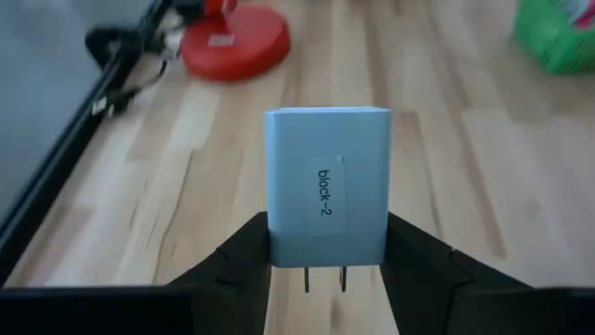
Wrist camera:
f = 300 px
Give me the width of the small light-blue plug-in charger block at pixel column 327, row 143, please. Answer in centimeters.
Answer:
approx. 3.4 cm
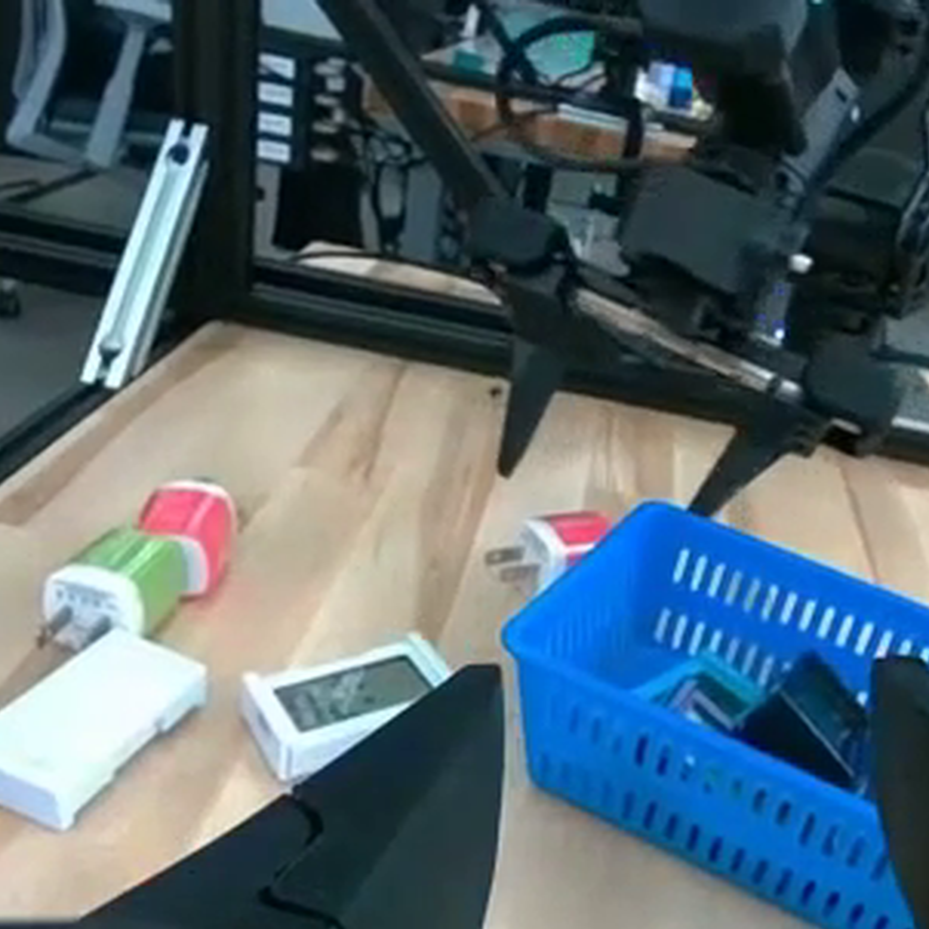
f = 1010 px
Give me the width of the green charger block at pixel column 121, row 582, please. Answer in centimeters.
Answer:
approx. 4.4 cm
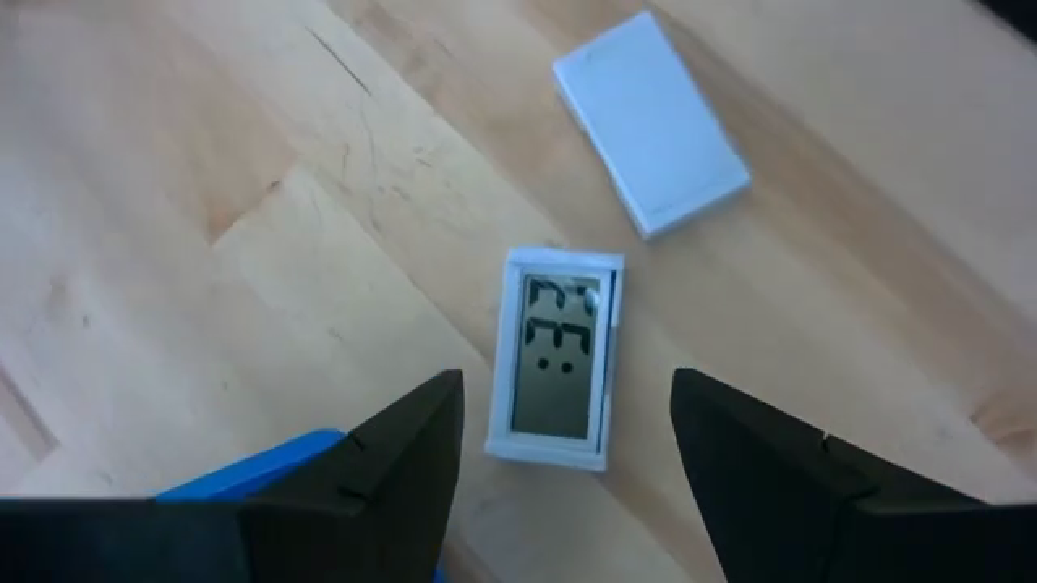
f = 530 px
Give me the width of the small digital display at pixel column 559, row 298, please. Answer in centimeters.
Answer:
approx. 2.2 cm
